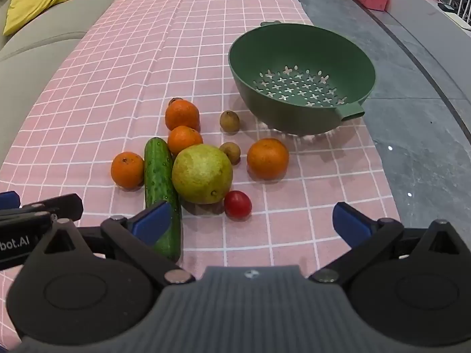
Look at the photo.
Q: How wide does the hand have to open to take the small red tomato, in centimeters?
A: ~2.9 cm
